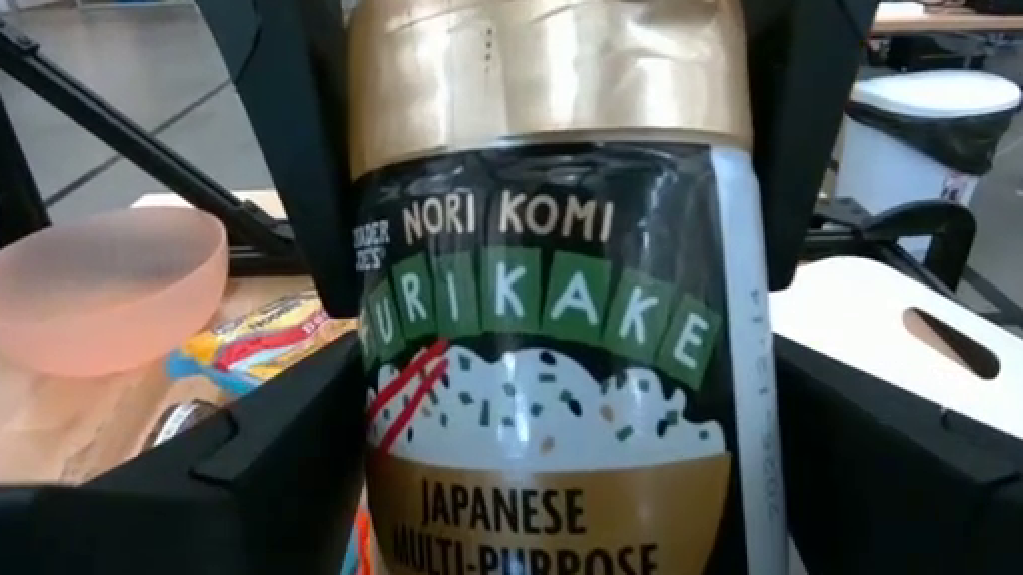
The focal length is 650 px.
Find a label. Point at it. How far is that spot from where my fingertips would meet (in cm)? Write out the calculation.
Where the fingertips would meet: pixel (556, 356), depth: about 10.9 cm
Label: pixel (545, 349), depth: about 7.2 cm
Ahead = object depth - fingertip depth = 7.2 - 10.9 = -3.7 cm
Right of the fingertips: about -0.5 cm
Down from the fingertips: about -0.7 cm
Distance = sqrt(ahead^2 + right^2 + down^2) = sqrt((-3.7)^2 + (-0.5)^2 + (-0.7)^2) = 3.8 cm
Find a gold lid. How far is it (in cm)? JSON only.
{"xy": [537, 39], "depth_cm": 7.6}
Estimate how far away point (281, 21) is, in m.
0.090
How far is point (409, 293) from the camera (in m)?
0.079
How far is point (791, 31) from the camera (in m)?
0.091
